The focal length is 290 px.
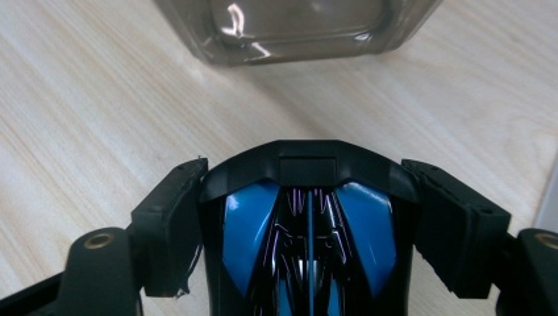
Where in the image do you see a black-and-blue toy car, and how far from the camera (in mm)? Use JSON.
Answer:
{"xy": [309, 231], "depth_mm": 73}

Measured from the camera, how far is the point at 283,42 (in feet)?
0.508

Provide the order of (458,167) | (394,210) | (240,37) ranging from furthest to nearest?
(240,37) → (458,167) → (394,210)

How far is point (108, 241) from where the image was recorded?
2.37 inches

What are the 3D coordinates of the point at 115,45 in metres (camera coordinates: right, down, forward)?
(-0.090, -0.062, 0.157)

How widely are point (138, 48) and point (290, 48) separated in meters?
0.083

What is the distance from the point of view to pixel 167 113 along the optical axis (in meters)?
0.145

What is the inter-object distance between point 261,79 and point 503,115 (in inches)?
4.87

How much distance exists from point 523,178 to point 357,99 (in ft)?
0.281

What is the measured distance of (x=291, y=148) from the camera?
0.075 meters

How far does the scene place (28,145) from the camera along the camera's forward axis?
14.2 centimetres

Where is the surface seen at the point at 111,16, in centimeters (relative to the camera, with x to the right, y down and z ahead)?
(-9.6, -8.1, 16.2)

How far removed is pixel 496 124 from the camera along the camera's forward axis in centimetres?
14.1

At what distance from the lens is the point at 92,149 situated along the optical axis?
141 mm

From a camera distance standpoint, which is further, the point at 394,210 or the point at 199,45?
the point at 199,45

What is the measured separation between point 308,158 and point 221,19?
12.1 centimetres

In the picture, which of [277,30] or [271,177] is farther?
[277,30]

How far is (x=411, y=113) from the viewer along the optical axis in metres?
0.144
